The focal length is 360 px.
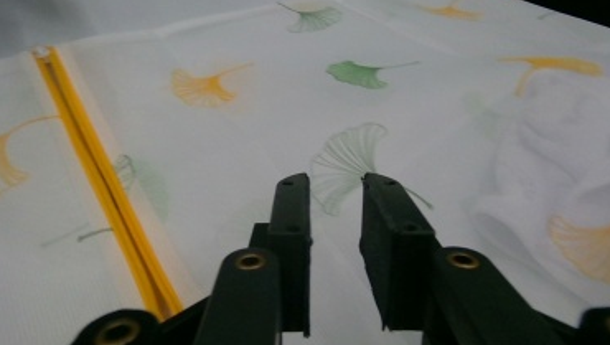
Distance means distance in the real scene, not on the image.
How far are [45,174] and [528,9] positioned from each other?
17.84 inches

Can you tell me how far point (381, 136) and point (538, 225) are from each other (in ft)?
0.314

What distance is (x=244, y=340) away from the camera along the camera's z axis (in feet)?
0.156

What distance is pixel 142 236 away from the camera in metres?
0.169

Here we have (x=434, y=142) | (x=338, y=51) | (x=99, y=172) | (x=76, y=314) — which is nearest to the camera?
(x=76, y=314)

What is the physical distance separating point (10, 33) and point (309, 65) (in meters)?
0.214

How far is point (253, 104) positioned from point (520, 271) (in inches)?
6.93

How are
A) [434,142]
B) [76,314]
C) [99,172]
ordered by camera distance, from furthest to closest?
[434,142], [99,172], [76,314]

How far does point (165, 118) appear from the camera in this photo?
8.48 inches

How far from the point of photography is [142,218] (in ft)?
0.574

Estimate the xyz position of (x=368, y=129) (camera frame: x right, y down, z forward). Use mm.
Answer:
(40, -27, 225)

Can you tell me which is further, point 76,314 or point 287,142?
point 287,142

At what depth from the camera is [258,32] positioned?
286mm

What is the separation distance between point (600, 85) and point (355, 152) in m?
0.229

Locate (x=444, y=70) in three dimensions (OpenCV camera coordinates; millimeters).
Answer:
(109, -80, 281)

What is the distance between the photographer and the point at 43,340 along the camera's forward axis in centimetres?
13.9

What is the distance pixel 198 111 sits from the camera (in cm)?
22.3

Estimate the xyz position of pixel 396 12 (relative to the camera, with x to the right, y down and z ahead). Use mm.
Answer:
(86, -150, 337)

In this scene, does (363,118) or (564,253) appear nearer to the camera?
(564,253)

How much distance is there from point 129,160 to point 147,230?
0.148 feet

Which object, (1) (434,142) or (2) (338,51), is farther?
(2) (338,51)

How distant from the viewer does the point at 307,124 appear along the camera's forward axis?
0.735ft

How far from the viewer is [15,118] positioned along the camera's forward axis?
8.16 inches
